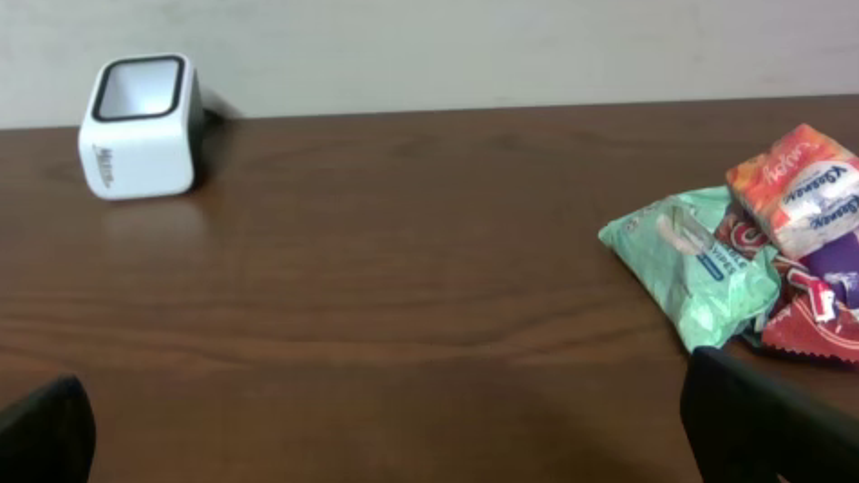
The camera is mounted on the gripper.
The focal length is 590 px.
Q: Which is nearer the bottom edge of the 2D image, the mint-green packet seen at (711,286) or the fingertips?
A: The fingertips are closer to the bottom edge than the mint-green packet seen at (711,286).
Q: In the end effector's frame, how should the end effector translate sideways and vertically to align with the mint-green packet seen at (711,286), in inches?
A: The gripper should go 6.9 in to the right and 3.7 in down.
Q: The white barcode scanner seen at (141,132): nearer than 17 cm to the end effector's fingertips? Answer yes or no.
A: no
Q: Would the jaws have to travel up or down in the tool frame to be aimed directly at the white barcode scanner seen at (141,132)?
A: The gripper should go down.
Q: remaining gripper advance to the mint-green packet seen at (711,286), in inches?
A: About 7.4 in, forward only.
